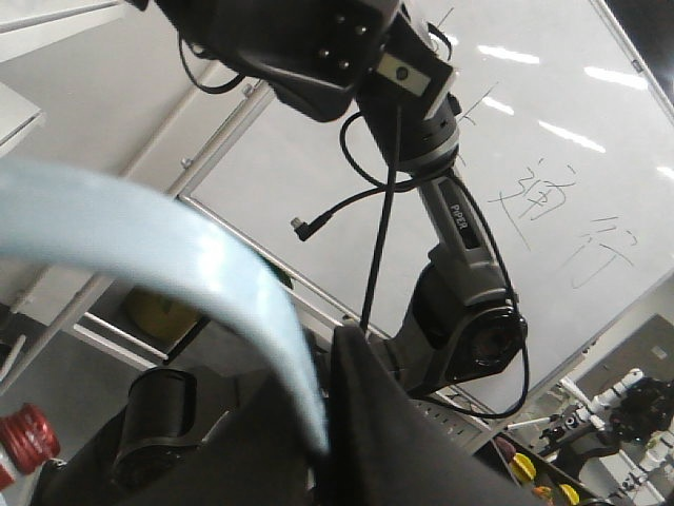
Let me know the depth of the surface at (x=87, y=116). Answer: about 1.334 metres
Depth estimate for the surface at (x=399, y=160), please. Answer: about 0.383 metres
Which is at a greater distance from the camera, the surface at (x=638, y=178) or the surface at (x=291, y=396)? Answer: the surface at (x=638, y=178)
Quick sanity check: the surface at (x=332, y=260) more than 2.5 metres out from the camera? Reply YES or NO. Answer: NO
What's the distance from my viewpoint to the surface at (x=620, y=315)? Answer: about 1.320 metres
Please tell me the depth of the surface at (x=543, y=382) as seen from the camera. Answer: about 1.371 metres
